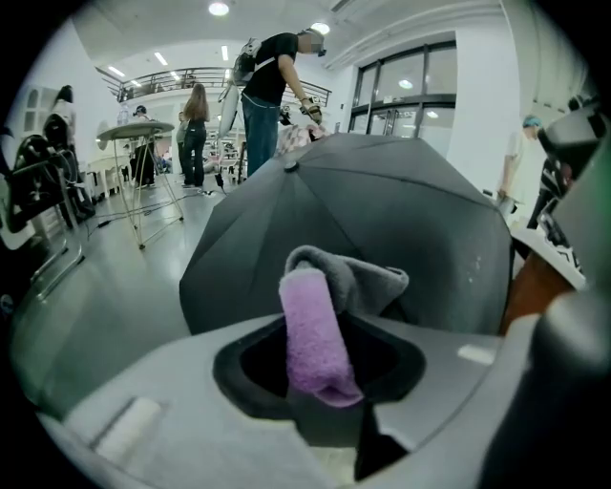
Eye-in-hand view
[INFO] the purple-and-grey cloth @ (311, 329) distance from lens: 2.7 in
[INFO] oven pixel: not found
